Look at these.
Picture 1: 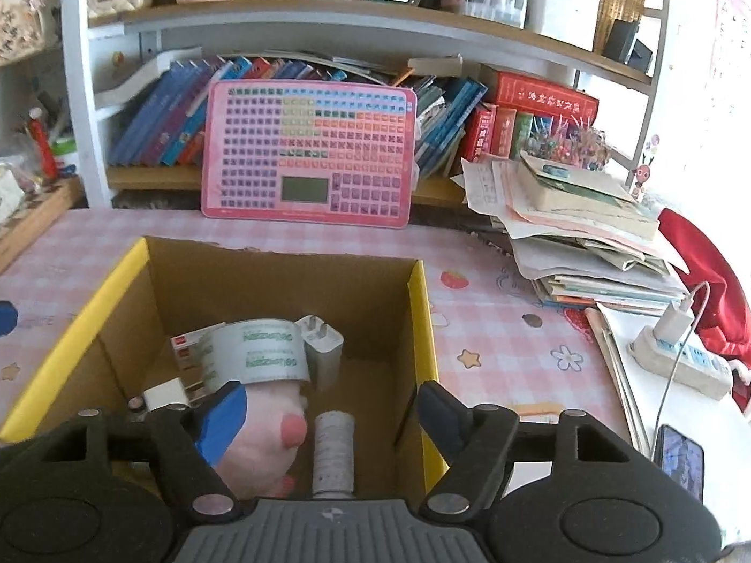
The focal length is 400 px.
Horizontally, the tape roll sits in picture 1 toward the left.
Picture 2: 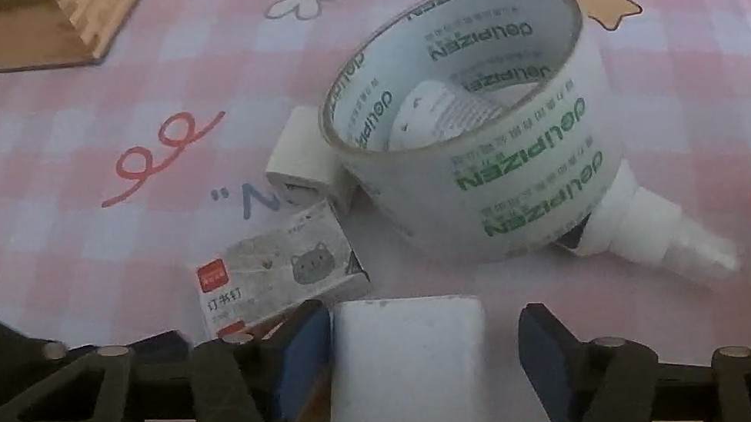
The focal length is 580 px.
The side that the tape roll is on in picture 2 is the right.
